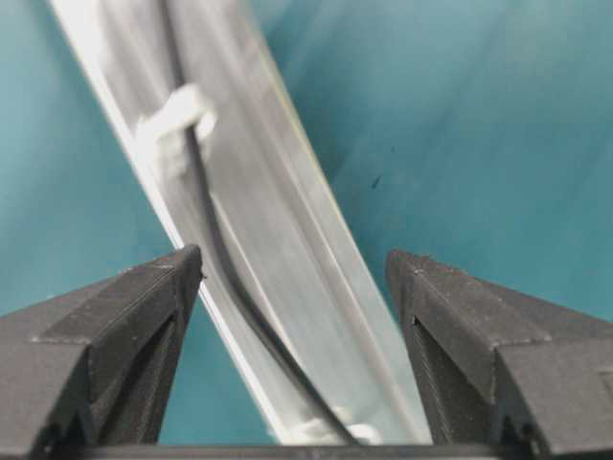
Seen from the camera, point [44, 394] lies at a depth of 7 cm.
The distance separating point [435, 218] and point [595, 231] is roughly 8 cm.
The estimated depth of point [99, 224] from the camera is 24 cm.
Point [530, 418] and point [99, 224] are 20 cm apart.
For point [91, 27] versus point [435, 218], the deeper object is point [435, 218].
From point [351, 102] to point [91, 27] it is 11 cm.
Comparing how far point [530, 418] and point [595, 231] are from the camera, the nearer is point [530, 418].
Point [351, 102] lies at roughly 26 cm from the camera.
